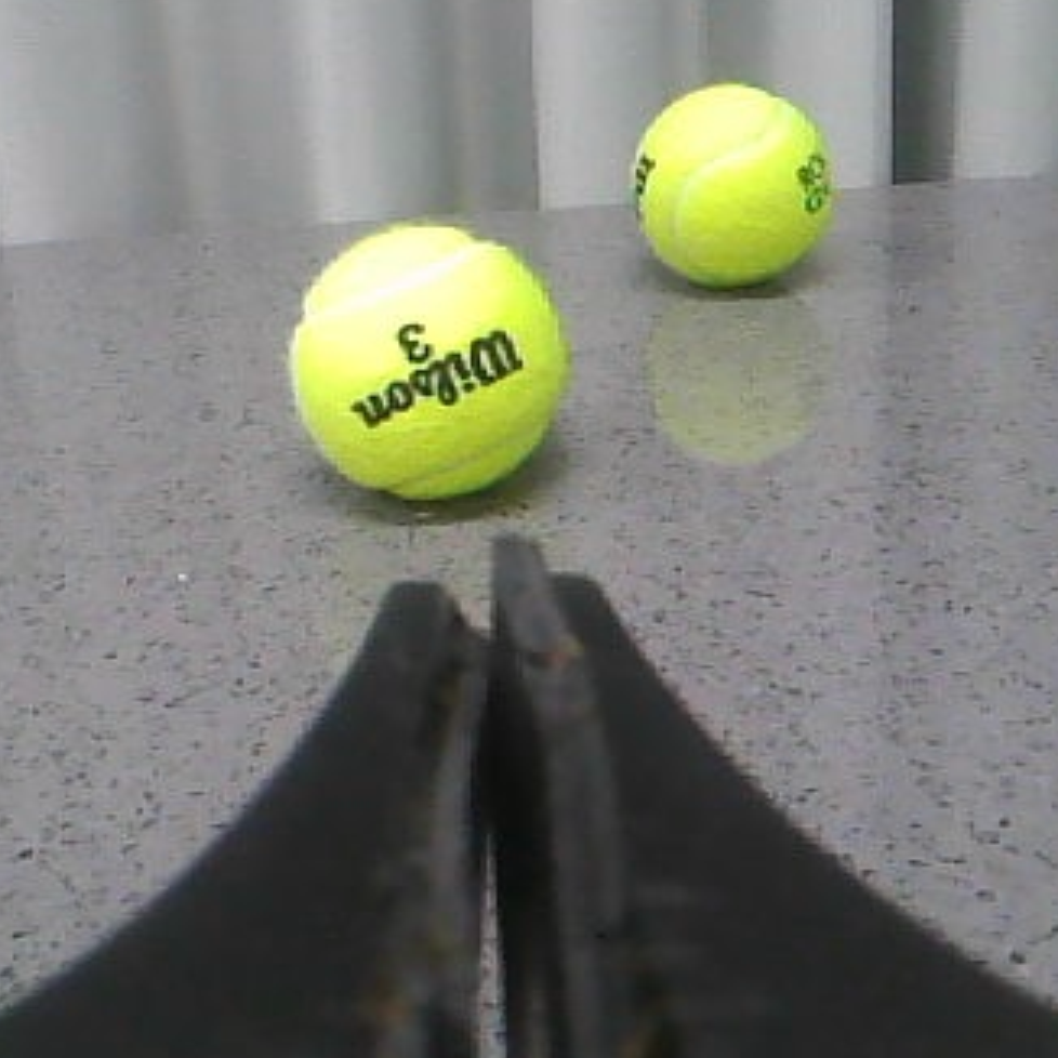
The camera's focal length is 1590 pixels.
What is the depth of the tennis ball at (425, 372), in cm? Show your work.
Physical size ~ 6.5 cm
Edge pixels: (389, 492), (467, 234)
Apparent size = sqrt((467 - 389)**2 + (492 - 234)**2) = 270 px
Depth = focal length * physical size / apparent size = 1590 * 6.5 / 270 = 38.3 cm
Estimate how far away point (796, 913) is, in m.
0.073
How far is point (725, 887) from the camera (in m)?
0.075
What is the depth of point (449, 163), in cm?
68.7
